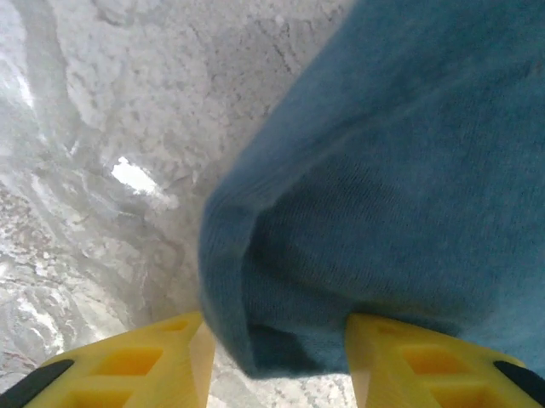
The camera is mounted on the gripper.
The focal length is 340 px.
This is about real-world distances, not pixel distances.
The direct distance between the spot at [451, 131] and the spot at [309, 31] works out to 36 mm.
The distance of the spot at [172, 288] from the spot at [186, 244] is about 14 mm.
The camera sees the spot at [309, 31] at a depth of 68 mm.
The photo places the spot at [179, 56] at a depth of 69 mm.
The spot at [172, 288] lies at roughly 88 mm from the camera.
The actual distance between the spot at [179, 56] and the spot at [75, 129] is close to 29 mm.
